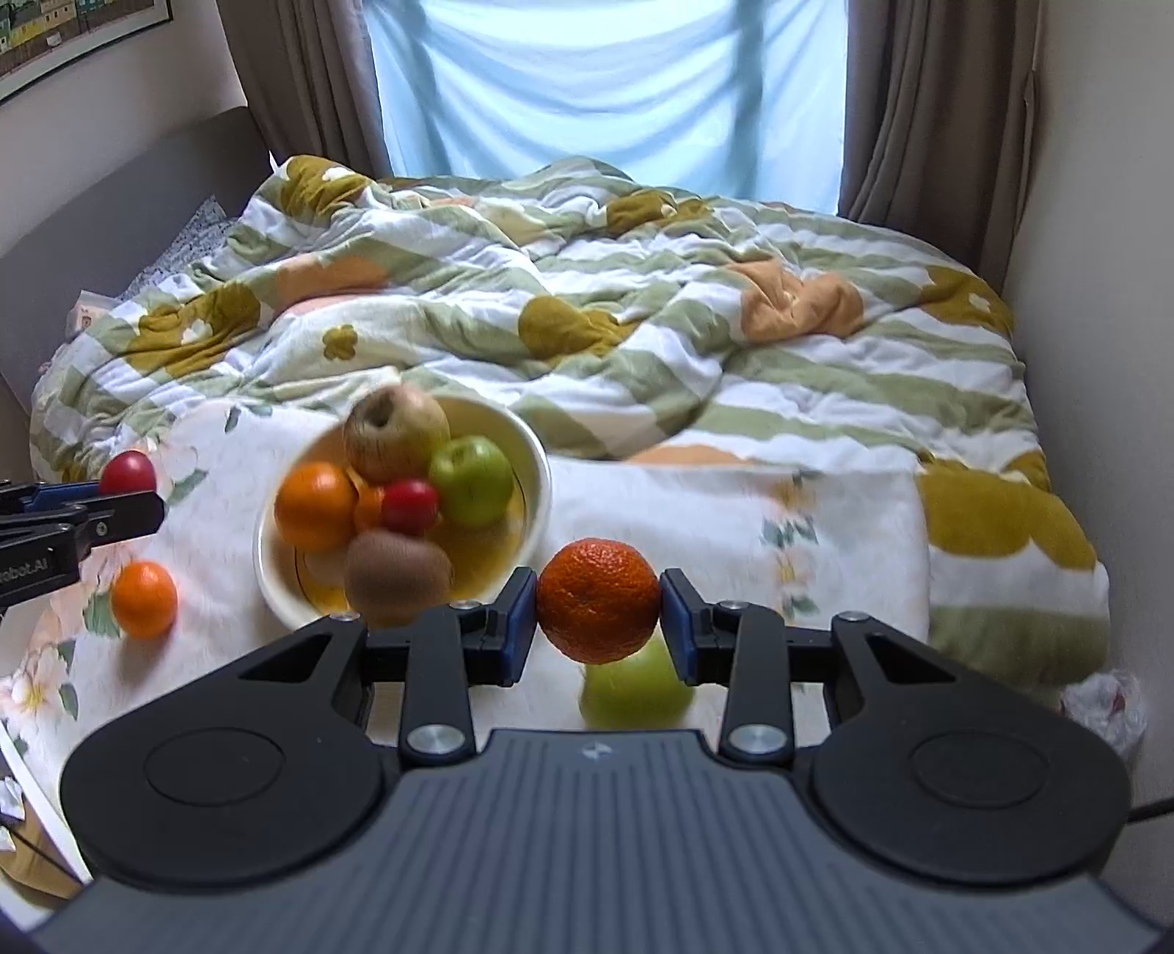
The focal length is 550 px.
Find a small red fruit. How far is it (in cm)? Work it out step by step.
Pixel: (409, 507)
Endpoints: (406, 536), (413, 479)
Size in pixels = sqrt((413 - 406)^2 + (536 - 479)^2) = 57 px
Actual size ≈ 3.2 cm
Depth = focal length * actual size / size in pixels = 550 * 3.2 / 57 = 30.9 cm
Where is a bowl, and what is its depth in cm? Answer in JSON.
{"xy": [534, 470], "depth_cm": 33.2}
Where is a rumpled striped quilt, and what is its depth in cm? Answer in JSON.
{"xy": [624, 294], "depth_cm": 86.2}
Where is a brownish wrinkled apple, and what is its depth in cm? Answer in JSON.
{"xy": [397, 434], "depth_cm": 31.9}
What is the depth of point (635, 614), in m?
0.12
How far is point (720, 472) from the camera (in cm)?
36.8
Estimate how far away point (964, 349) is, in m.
0.69
